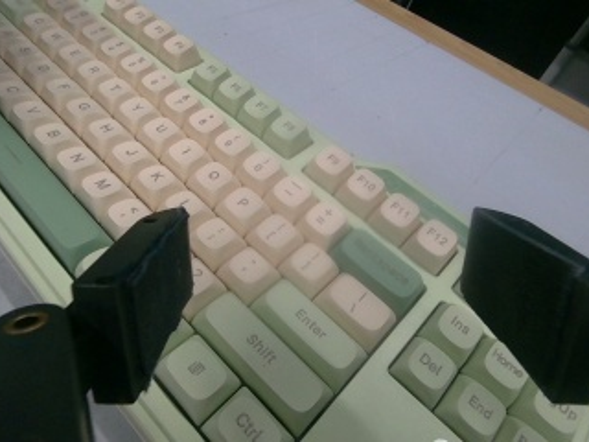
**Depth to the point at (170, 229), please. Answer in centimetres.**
8.5

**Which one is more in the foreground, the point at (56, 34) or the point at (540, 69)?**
point at (56, 34)

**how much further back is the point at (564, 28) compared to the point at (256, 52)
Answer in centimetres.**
100.5

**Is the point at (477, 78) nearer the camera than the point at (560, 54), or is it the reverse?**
point at (477, 78)

